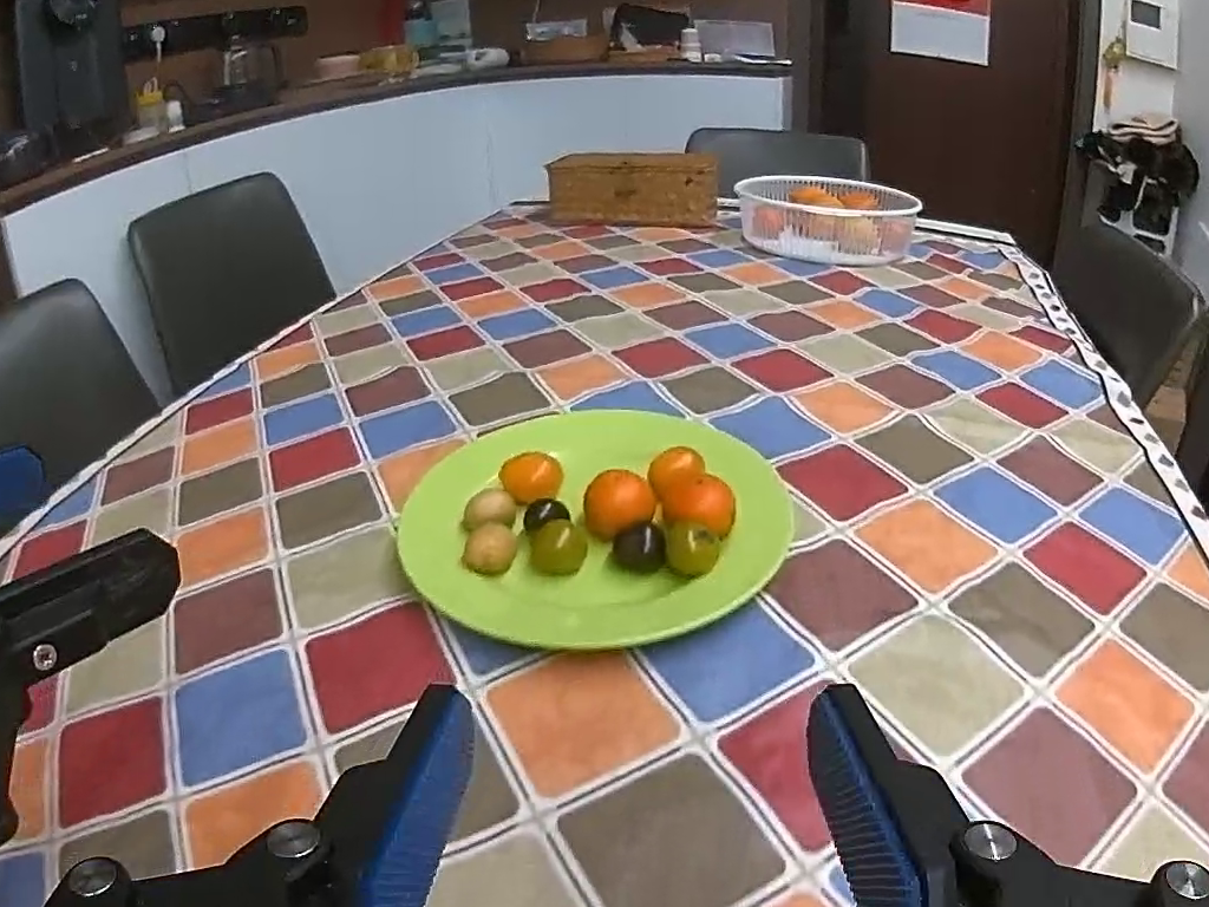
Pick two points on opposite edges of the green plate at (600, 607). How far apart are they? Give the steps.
True size: about 21.5 cm
Edges: (397, 547), (793, 513)
Apparent size = sqrt((793 - 397)^2 + (547 - 513)^2) = 397 px
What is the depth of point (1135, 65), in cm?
154.9
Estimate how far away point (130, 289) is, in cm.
94.0
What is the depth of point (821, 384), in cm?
57.0
